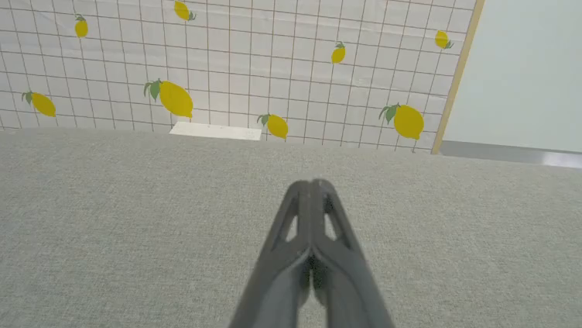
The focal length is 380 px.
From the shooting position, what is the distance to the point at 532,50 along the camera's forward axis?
3.453 feet

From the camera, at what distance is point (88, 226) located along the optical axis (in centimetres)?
30.7

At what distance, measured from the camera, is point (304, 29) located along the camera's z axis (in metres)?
0.877

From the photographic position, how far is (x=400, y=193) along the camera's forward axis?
1.241 ft

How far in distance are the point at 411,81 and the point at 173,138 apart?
67.0 cm

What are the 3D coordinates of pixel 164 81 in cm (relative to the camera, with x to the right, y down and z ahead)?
(-31.4, -20.4, 94.6)

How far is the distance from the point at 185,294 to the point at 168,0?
0.774 metres

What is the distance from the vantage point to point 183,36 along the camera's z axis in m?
0.889

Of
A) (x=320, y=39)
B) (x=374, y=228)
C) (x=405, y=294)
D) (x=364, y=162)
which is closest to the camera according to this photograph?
(x=405, y=294)

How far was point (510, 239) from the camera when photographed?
12.85 inches

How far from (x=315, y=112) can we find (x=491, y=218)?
0.663 meters

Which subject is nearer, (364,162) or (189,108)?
(364,162)

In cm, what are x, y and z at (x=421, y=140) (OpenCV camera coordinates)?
(34.6, -6.3, 100.9)

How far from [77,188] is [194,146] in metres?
0.132

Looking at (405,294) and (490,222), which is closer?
(405,294)

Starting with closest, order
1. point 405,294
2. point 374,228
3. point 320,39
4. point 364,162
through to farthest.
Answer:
point 405,294 < point 374,228 < point 364,162 < point 320,39

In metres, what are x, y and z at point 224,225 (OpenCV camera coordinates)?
(-0.056, 0.051, 0.318)

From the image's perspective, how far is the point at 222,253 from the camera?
0.288 meters

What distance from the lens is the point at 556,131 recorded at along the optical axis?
46.27 inches

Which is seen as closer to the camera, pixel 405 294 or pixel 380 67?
pixel 405 294

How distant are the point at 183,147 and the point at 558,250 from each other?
1.263 feet

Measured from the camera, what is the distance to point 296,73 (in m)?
0.929

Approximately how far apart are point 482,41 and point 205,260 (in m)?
1.048
